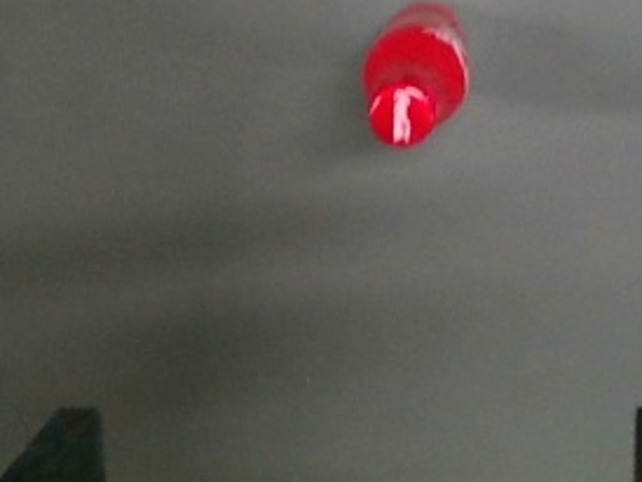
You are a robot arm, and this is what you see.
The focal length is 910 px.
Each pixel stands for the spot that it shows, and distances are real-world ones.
What is the Euclidean distance between pixel (495, 5) and pixel (17, 157)?
12.8 in
What is the depth value of pixel (472, 298)?
23.4 in
Looking at this photo, what's the depth of pixel (139, 129)?
23.2 in
I want to know how far pixel (305, 232) is from the camera.
23.5 in
how far is pixel (176, 94) from pixel (472, 298) in real life
9.1 in
Which has the larger depth value, pixel (495, 5) or pixel (17, 157)?
pixel (17, 157)
Let me know whether pixel (176, 94) is farther from the camera than 10 in. Answer yes or no.
yes
